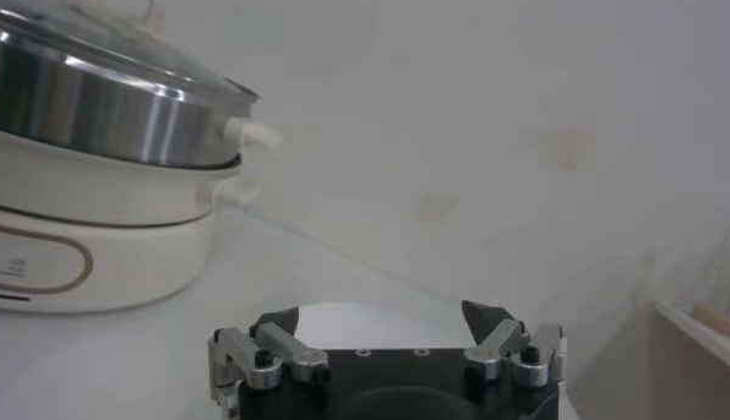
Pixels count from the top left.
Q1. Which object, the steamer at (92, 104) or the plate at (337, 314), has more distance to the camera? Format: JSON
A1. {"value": "plate"}

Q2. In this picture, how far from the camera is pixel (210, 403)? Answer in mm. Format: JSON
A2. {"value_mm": 311}

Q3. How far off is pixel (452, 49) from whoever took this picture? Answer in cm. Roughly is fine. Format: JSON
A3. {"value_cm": 63}

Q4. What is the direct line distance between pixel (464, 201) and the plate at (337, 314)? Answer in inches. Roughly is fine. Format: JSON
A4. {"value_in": 12}

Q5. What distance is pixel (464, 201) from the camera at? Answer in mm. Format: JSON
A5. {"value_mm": 680}

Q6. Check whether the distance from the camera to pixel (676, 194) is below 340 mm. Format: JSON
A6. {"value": false}

